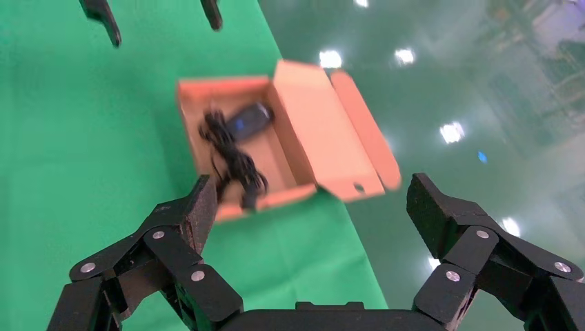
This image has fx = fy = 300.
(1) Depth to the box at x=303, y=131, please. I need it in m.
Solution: ~0.557 meters.
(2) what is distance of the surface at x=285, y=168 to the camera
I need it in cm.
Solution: ~56.1 centimeters.
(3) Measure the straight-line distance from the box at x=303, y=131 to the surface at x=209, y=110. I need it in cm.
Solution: ~17.6 centimeters.
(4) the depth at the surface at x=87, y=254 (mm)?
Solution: ~385 millimeters.
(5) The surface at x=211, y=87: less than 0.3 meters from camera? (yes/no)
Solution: No.
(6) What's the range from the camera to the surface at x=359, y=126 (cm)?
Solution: ~64.5 centimeters.
